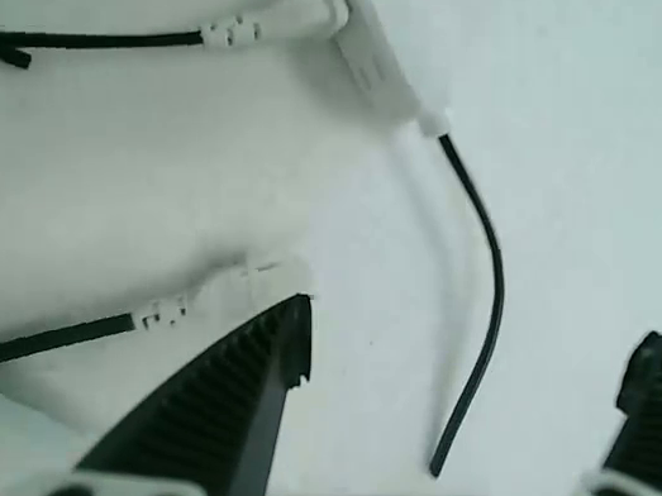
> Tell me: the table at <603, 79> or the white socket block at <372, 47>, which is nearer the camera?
The white socket block is closest.
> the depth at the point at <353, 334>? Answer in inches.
I'd estimate 7.7 in.
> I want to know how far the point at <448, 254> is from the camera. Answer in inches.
The point at <448, 254> sits about 7.9 in away.
